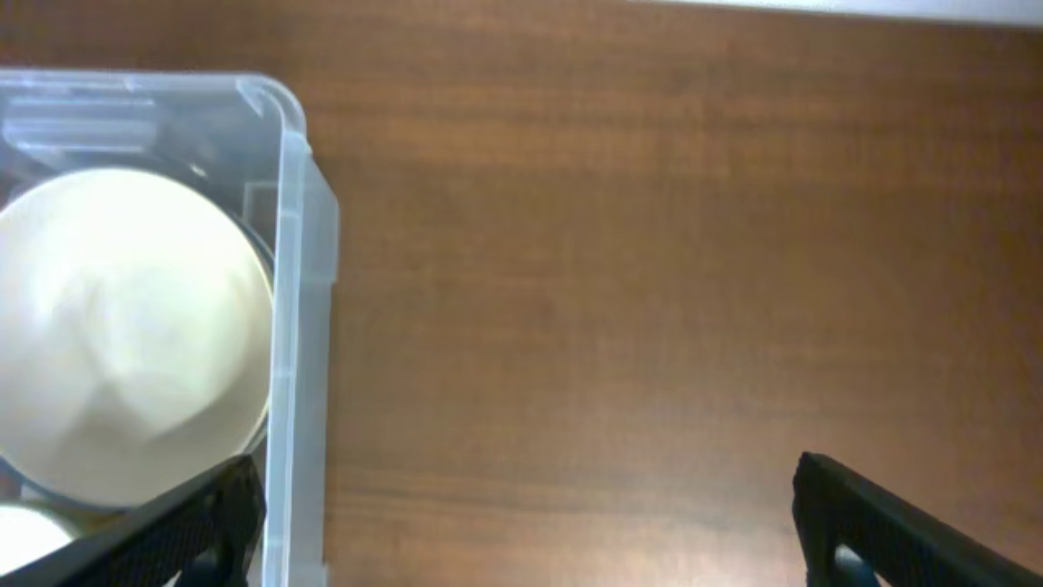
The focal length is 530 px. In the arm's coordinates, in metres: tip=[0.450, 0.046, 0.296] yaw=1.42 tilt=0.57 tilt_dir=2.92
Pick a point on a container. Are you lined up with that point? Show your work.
Container: at (204, 129)
Going straight down, the gripper lands at: (498, 393)
Error right in the image ≈ -0.175 m
Error up in the image ≈ 0.156 m
Image right, in the arm's axes = (cos(yaw), sin(yaw)) = (cos(1.42), sin(1.42)) = (0.150, 0.989)
Image up, in the arm's axes = (-sin(yaw), cos(yaw)) = (-0.989, 0.150)
Move = error right × image right + error up × image up = -0.175 × (0.150, 0.989) + 0.156 × (-0.989, 0.150) = (-0.181, -0.150) m
Goal = tip + move = (0.450, 0.046) + (-0.181, -0.150) = (0.269, -0.104) m
Distance to move = √((-0.181)² + (-0.150)²) = 0.235 m
Lined up (within 0.02 m)? 0.235 ≥ 0.02, so no
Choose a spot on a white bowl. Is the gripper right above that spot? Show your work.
White bowl: at (136, 286)
Going straight down, the gripper lands at: (498, 393)
Error right in the image ≈ -0.252 m
Error up in the image ≈ 0.072 m
Image right, in the arm's axes = (cos(yaw), sin(yaw)) = (cos(1.42), sin(1.42)) = (0.150, 0.989)
Image up, in the arm's axes = (-sin(yaw), cos(yaw)) = (-0.989, 0.150)
Move = error right × image right + error up × image up = -0.252 × (0.150, 0.989) + 0.072 × (-0.989, 0.150) = (-0.109, -0.238) m
Goal = tip + move = (0.450, 0.046) + (-0.109, -0.238) = (0.341, -0.192) m
Distance to move = √((-0.109)² + (-0.238)²) = 0.262 m
Lined up (within 0.02 m)? 0.262 ≥ 0.02, so no
